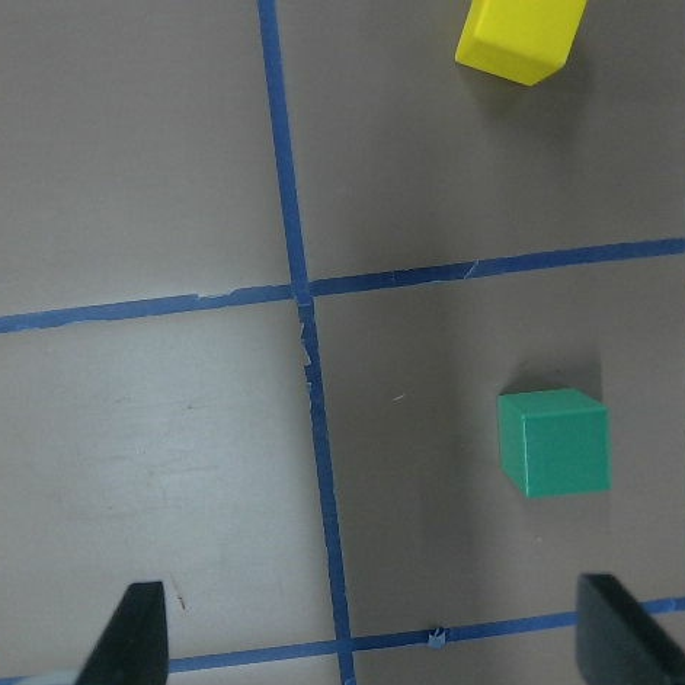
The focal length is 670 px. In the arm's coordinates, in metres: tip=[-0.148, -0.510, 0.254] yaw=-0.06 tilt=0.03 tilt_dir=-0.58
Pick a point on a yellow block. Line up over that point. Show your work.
Yellow block: pixel (515, 39)
Going straight down, the gripper lands at: (326, 390)
Gap right in the picture ≈ 0.098 m
Gap up in the picture ≈ 0.187 m
Picture right, in the arm's axes = (cos(yaw), sin(yaw)) = (cos(-0.06), sin(-0.06)) = (0.998, -0.060)
Picture up, in the arm's axes = (-sin(yaw), cos(yaw)) = (0.060, 0.998)
Move = gap right × picture right + gap up × picture up = 0.098 × (0.998, -0.060) + 0.187 × (0.060, 0.998) = (0.109, 0.181) m
Goal = tip + move = (-0.148, -0.510) + (0.109, 0.181) = (-0.039, -0.329) m
Length of the move = √(0.109² + 0.181²) = 0.211 m
Lined up already (within 0.02 m)? 0.211 ≥ 0.02, so no
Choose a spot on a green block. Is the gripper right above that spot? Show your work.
Green block: pixel (553, 429)
Going straight down, the gripper lands at: (326, 390)
Gap right in the picture ≈ 0.125 m
Gap up in the picture ≈ -0.017 m
Picture right, in the arm's axes = (cos(yaw), sin(yaw)) = (cos(-0.06), sin(-0.06)) = (0.998, -0.060)
Picture up, in the arm's axes = (-sin(yaw), cos(yaw)) = (0.060, 0.998)
Move = gap right × picture right + gap up × picture up = 0.125 × (0.998, -0.060) + (-0.017) × (0.060, 0.998) = (0.124, -0.024) m
Goal = tip + move = (-0.148, -0.510) + (0.124, -0.024) = (-0.024, -0.534) m
Length of the move = √(0.124² + (-0.024)²) = 0.126 m
Lined up (within 0.02 m)? 0.126 ≥ 0.02, so no
